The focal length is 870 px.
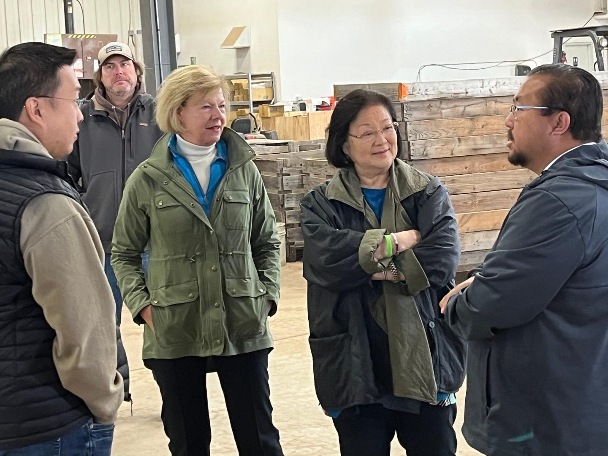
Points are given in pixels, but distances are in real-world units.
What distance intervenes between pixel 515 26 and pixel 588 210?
16575mm

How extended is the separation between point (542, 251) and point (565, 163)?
265 millimetres

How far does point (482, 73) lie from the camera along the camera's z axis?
1762cm

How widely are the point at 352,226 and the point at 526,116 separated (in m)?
0.79

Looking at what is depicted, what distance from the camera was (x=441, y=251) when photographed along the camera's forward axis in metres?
2.76

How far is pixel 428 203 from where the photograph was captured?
112 inches

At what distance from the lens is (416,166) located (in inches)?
299

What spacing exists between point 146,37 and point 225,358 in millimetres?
7630

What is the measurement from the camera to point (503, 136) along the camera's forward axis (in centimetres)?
791

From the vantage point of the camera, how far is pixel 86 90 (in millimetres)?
9810

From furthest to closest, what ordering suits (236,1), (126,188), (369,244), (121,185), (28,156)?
(236,1)
(121,185)
(126,188)
(369,244)
(28,156)

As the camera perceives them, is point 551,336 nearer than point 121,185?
Yes

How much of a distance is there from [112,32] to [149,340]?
40.6 feet

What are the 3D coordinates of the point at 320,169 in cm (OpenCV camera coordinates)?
(17, -59, 870)

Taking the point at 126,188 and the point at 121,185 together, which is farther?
the point at 121,185

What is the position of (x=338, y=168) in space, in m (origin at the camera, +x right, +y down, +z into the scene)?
(0.12, -0.21, 3.08)

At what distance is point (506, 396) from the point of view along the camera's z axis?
2.21 meters

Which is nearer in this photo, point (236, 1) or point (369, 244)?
point (369, 244)

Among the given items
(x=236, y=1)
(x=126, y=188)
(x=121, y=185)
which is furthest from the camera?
(x=236, y=1)

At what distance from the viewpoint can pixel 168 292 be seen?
3.14m

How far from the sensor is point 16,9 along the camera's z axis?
44.9 feet

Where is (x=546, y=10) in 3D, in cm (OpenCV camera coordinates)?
(505, -454, 1796)

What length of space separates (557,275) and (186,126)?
5.22 ft
